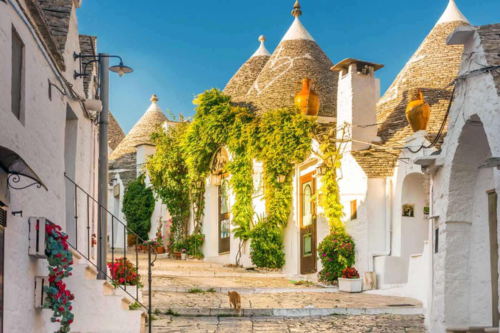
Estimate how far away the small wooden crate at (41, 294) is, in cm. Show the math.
Opposite edges: (41, 275), (41, 308)
Real size ≈ 34.4 cm
Size in pixels = 308 - 275 = 33 px
Focal length ≈ 700 px
Distance from the camera = focal length * real size / size in pixels = 700 * 34.4 / 33 = 729.7 cm
